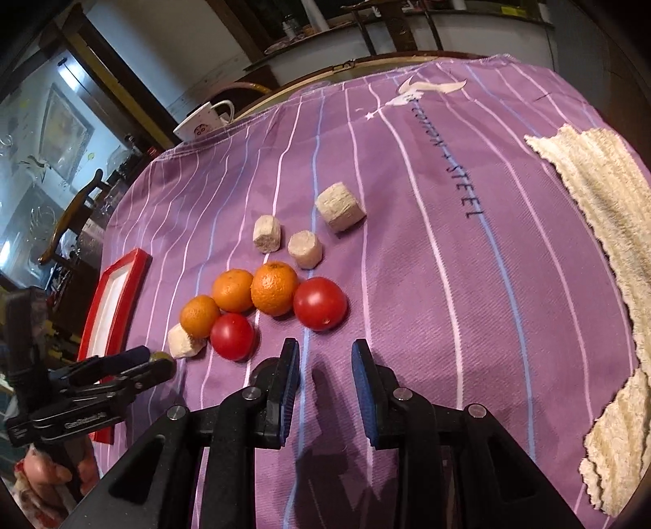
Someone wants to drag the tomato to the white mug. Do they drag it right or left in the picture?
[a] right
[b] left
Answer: b
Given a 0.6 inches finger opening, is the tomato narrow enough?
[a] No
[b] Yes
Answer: a
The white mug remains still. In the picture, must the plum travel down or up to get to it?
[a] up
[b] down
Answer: a
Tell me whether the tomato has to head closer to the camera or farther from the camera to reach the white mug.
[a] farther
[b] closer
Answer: a
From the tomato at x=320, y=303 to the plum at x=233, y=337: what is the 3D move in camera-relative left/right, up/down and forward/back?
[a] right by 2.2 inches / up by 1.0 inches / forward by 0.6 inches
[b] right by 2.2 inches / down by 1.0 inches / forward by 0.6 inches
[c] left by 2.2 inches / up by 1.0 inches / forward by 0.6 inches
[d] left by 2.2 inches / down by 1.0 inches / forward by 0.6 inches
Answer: d
